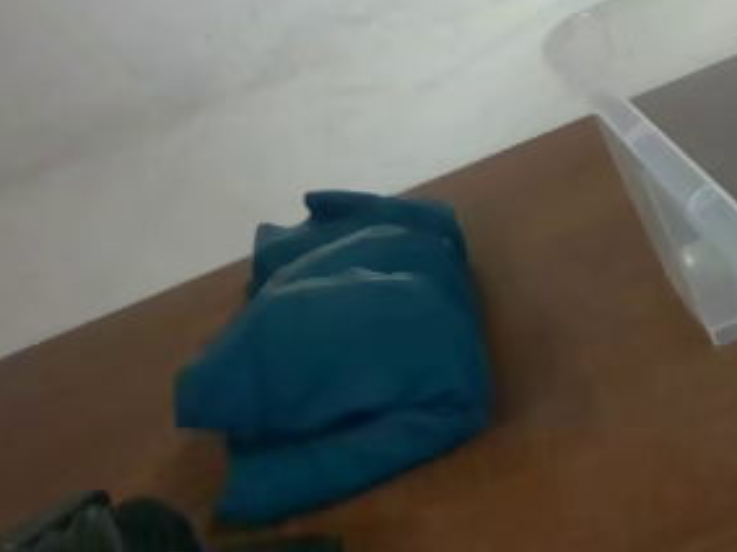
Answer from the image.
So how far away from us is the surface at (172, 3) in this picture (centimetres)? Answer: 60 cm
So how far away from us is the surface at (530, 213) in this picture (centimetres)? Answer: 53 cm
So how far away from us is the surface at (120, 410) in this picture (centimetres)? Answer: 57 cm
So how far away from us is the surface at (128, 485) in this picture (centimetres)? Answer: 49 cm
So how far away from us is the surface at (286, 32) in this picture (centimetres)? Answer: 60 cm
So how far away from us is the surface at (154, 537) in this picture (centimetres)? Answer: 36 cm
